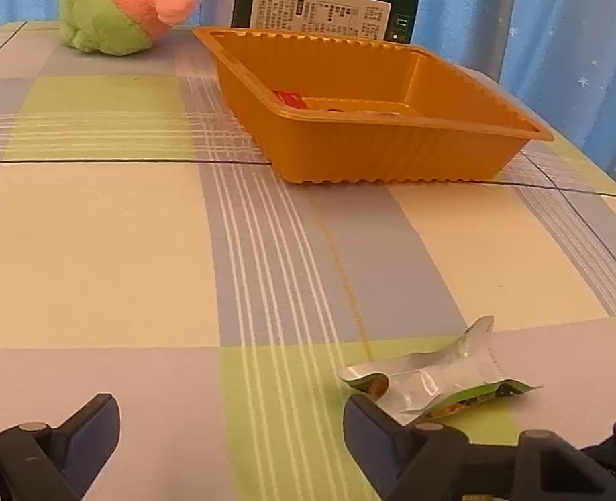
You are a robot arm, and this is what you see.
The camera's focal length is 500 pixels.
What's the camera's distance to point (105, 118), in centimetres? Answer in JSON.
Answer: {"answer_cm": 39.0}
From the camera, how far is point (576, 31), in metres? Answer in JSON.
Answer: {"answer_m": 0.817}
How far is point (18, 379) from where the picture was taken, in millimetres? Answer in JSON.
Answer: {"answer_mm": 193}
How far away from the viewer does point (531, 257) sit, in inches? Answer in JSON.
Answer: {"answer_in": 14.7}
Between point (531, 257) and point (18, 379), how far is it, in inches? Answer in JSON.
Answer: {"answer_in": 14.2}
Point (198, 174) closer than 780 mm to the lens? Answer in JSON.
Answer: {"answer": true}
